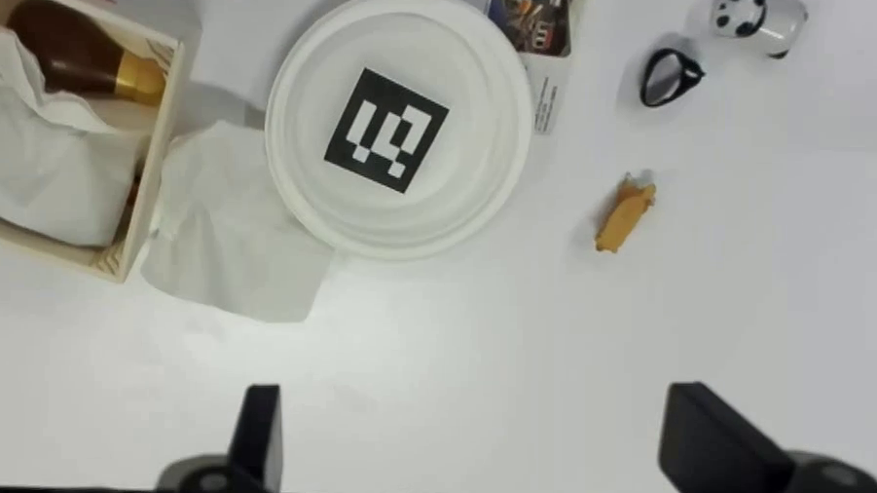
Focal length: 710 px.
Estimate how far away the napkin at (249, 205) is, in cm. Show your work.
Actual size ≈ 10.3 cm
Endpoints: (224, 310), (264, 148)
Size in the image = √((264 - 224)² + (310 - 148)²) = 167 px
Depth = focal length × actual size / size in the image = 710 × 10.3 / 167 = 43.8 cm
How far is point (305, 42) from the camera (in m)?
0.39
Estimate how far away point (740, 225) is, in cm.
46.1
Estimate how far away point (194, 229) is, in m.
0.42
